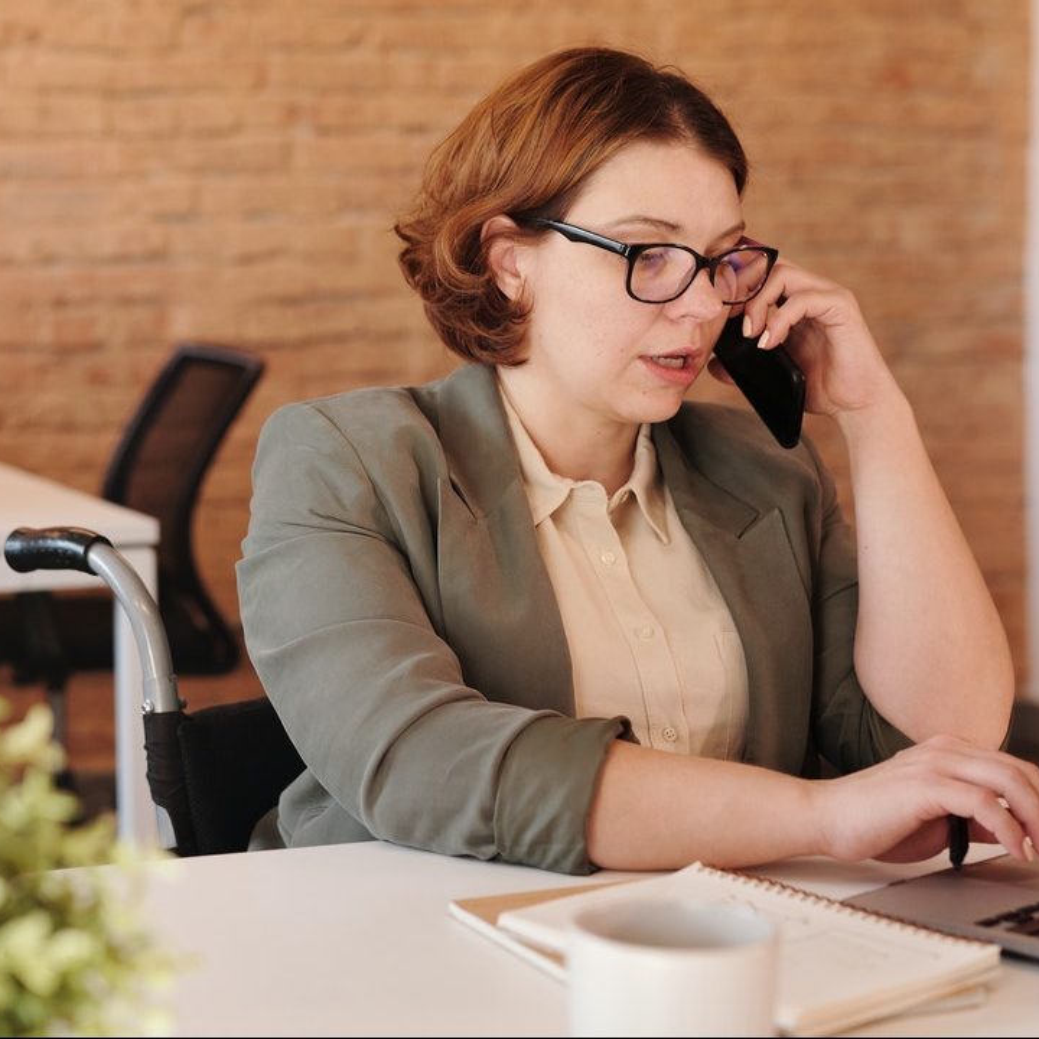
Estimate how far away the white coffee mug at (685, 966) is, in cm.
80.8
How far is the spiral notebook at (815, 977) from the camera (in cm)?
99.4
